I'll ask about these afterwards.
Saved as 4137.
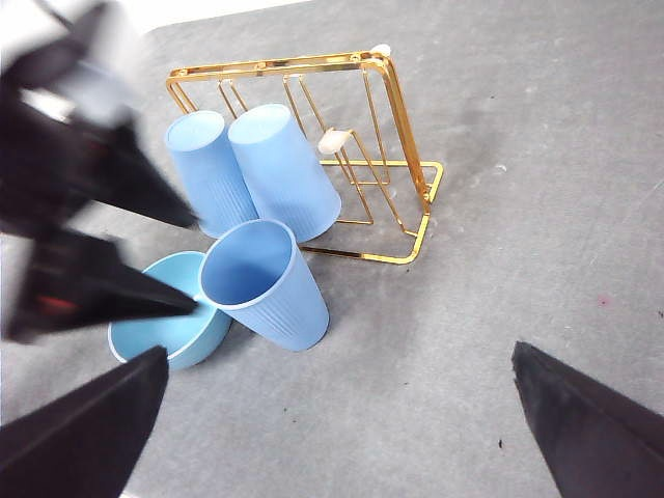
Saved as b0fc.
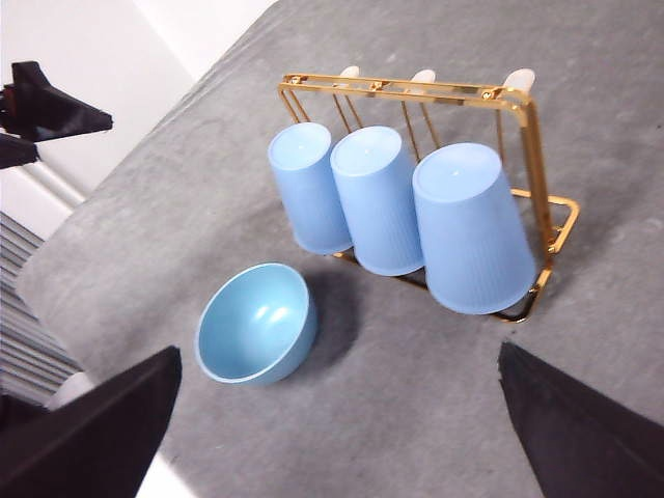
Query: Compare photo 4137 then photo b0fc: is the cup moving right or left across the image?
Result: Right.
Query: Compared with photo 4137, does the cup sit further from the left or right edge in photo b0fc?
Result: Left.
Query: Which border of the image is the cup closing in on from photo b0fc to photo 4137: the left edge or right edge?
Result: Left edge.
